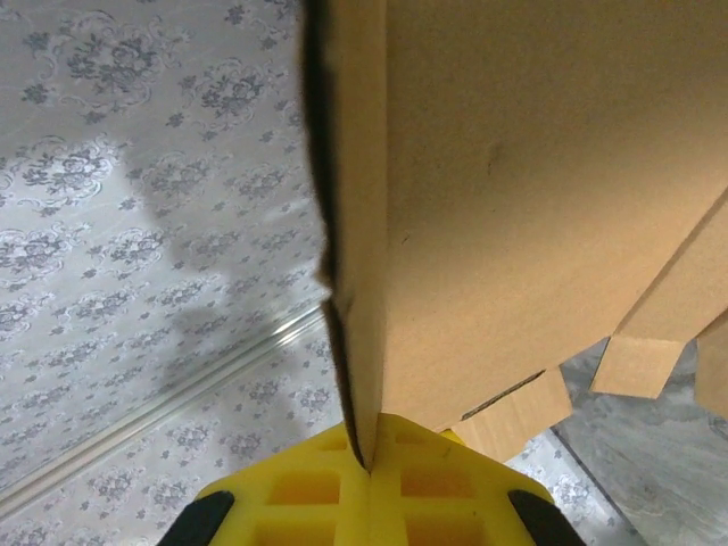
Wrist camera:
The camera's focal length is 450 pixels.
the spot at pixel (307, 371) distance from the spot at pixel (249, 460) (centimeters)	16.4
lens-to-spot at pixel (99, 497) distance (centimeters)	67.0
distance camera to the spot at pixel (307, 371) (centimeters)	75.5
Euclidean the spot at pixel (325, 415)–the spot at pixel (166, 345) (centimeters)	27.8
